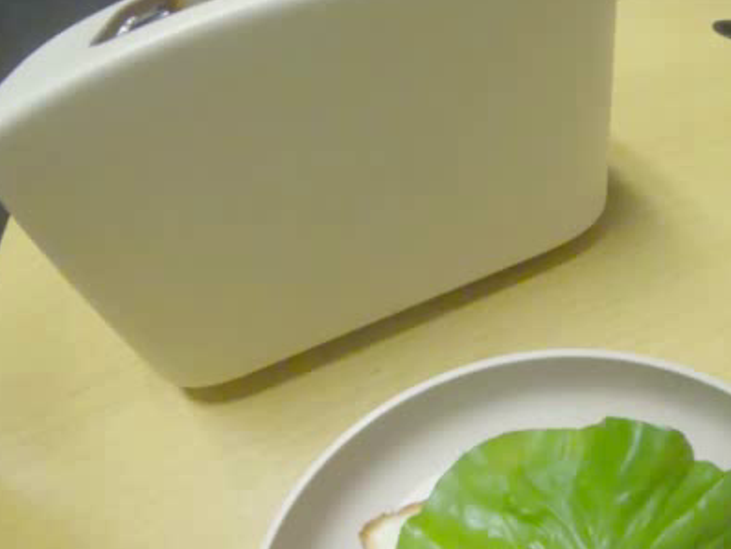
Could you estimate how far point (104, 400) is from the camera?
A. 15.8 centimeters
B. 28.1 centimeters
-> B
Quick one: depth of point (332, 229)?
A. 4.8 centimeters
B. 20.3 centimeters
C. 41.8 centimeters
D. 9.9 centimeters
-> B
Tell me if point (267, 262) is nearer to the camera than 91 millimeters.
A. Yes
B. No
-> B
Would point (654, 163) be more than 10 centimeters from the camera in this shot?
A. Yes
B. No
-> A
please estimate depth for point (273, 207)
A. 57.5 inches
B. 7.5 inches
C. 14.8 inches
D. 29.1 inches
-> B
